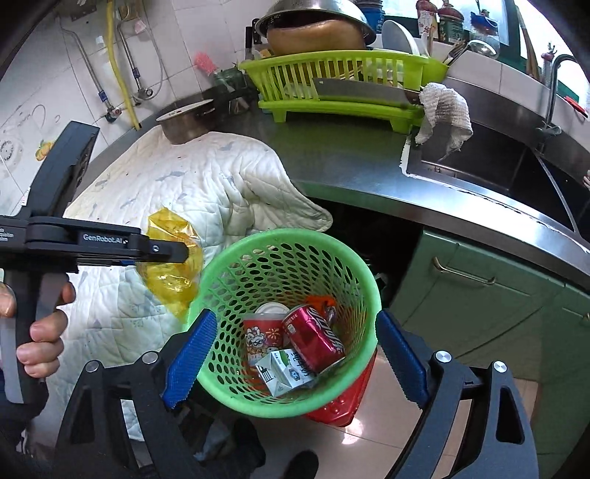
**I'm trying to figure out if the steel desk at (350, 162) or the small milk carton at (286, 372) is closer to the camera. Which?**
small milk carton

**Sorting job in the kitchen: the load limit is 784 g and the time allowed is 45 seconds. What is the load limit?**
The load limit is 784 g.

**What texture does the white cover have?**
The white cover has a quilted texture.

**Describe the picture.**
In a kitchen with a steel counter, sink and green dish rack, a hand holds a black gripper tool with a crumpled yellow wrapper at its tip beside a green basket of discarded cans and packaging, while a gripper's blue-padded jaws frame the view.

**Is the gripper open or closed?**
The gripper is open.

